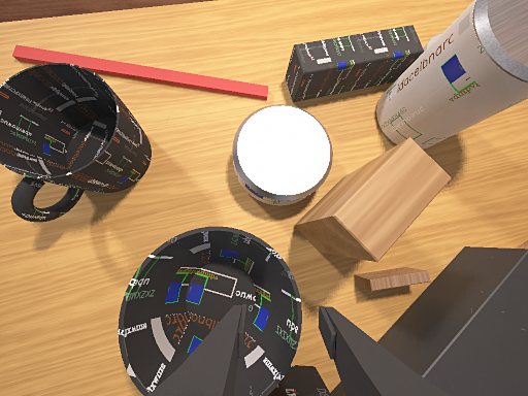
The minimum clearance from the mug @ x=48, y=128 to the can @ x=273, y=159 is 7.2 centimetres.
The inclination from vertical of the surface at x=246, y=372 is 24°.
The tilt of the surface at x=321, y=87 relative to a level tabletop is 90°.
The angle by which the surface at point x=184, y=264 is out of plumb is 28°.
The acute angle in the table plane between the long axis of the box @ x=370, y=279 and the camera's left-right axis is 7°.
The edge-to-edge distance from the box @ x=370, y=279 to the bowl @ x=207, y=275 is 7.1 centimetres.
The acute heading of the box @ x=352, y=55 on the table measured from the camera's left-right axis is 15°.
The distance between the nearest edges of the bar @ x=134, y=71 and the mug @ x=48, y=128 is 4.2 centimetres.
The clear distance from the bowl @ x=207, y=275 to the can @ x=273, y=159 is 3.9 centimetres.
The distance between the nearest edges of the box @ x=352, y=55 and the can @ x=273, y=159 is 2.4 centimetres.
